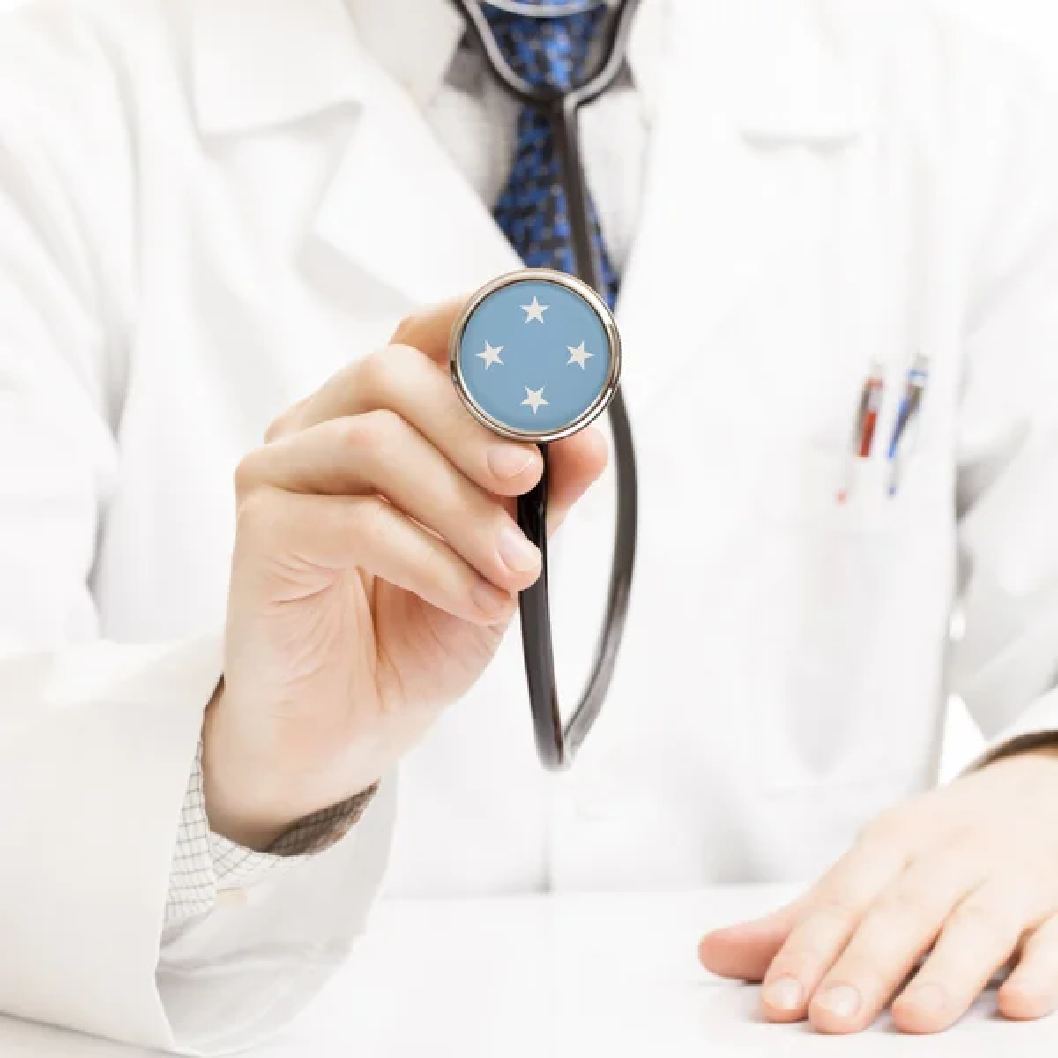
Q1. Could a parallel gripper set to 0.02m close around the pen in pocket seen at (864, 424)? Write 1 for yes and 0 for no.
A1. 1

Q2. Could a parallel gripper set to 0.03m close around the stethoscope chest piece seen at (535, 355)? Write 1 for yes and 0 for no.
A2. 0

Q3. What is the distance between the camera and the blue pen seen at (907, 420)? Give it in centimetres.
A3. Around 88cm.

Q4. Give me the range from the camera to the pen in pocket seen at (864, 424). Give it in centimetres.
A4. The pen in pocket seen at (864, 424) sits about 88cm away.

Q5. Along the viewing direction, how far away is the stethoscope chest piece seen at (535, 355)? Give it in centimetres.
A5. It's roughly 57cm from the lens.

